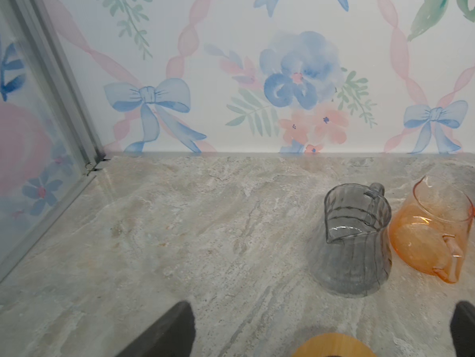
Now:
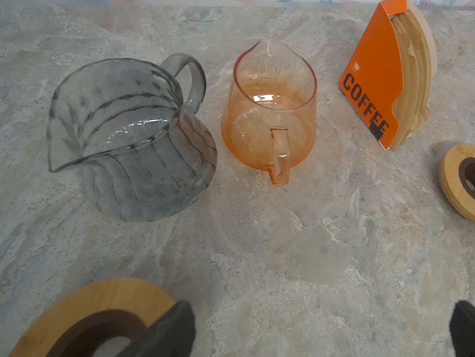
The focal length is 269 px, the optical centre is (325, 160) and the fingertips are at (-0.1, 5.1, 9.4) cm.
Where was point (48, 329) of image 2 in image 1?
out of view
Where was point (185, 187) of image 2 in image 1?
[378, 274]
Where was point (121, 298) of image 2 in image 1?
[345, 349]
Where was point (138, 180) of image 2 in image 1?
[356, 261]
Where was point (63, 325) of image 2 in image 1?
out of view
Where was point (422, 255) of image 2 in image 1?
out of view
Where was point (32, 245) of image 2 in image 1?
[276, 302]
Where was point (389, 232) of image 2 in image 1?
out of view
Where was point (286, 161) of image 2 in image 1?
[459, 261]
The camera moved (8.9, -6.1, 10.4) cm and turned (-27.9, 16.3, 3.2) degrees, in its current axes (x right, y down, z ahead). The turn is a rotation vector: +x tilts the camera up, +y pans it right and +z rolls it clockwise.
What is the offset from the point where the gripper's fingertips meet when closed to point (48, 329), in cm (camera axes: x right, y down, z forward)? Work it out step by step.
Match in image 1: out of view, so can't triangulate
Depth ≈ 17.3 cm
Right of the camera ≈ -17.9 cm
Down from the camera ≈ 10.2 cm
Offset = (right, down, depth) - fingertips = (-17.9, 10.2, 17.3) - (-0.1, 5.1, 9.4) = (-17.8, 5.1, 7.9) cm
Between the fingers? no
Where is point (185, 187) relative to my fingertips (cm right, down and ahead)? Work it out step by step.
Match in image 1: (378, 274)
Lens distortion: small
Without the rotation = (378, 274) rotated by (27.9, -16.3, -3.2) degrees = (300, 135)
Parallax in x = 300 - 185 = 115 px
Pixels from centre = 300 - 325 = -25 px
Depth = (focal length * move right - pixels from centre * move ahead) / parallax = (269 * 8.9 - (-25) * 10.4) / 115 = (2394.1 - (-260)) / 115 = 2654.1 / 115 = 23.1 cm
Right of the camera = (x - centre x) * depth / focal length = (185 - 325) * 23.1 / 269 = -12.0 cm
Down from the camera = (y - centre y) * depth / focal length = (187 - 160) * 23.1 / 269 = 2.3 cm
Offset = (right, down, depth) - fingertips = (-12.0, 2.3, 23.1) - (-0.1, 5.1, 9.4) = (-11.9, -2.8, 13.7) cm
Between the fingers? no
